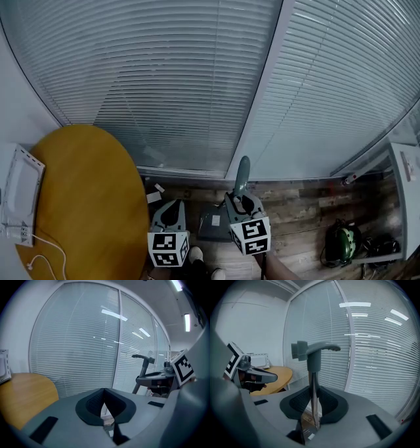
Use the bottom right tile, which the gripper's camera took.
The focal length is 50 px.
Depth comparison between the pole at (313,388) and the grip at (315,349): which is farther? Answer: The pole
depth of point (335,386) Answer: 40.4 centimetres
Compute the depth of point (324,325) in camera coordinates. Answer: 39.0 centimetres
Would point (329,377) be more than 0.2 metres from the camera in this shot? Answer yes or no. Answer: Yes
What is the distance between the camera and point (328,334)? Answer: 38.3 centimetres
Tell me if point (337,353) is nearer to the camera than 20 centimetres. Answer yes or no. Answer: No
